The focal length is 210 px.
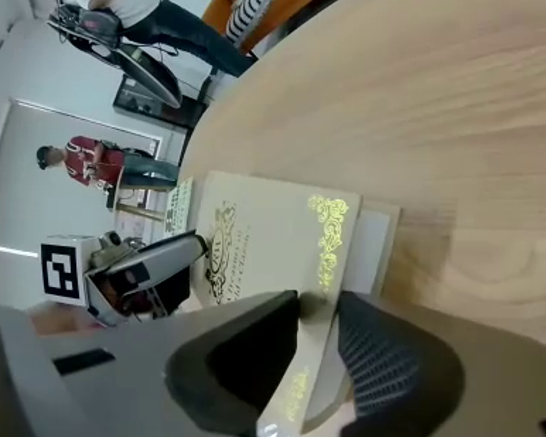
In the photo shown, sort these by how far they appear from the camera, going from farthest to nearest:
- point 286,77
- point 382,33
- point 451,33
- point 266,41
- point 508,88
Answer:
point 266,41 → point 286,77 → point 382,33 → point 451,33 → point 508,88

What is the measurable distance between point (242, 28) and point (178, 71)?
2040 mm

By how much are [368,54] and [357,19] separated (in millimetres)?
60

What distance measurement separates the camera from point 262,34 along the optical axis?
1.076 meters

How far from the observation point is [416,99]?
0.333ft

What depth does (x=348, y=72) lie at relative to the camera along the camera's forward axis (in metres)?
0.149

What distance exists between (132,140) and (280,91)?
3.010 m

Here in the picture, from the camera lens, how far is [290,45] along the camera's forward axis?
9.45 inches

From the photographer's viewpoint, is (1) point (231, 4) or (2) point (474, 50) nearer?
(2) point (474, 50)

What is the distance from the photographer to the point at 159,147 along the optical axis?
2.669 meters

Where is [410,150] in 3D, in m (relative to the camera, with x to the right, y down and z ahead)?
(0.080, -0.039, 0.105)

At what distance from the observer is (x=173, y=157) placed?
2.761 metres

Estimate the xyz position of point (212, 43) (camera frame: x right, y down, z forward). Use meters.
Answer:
(-0.399, -0.987, 1.020)

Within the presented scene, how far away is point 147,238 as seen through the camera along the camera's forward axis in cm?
271.4

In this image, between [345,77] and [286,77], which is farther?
[286,77]

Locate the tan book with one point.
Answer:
(270, 229)

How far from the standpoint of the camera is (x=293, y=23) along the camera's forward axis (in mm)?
1139

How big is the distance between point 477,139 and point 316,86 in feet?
0.513
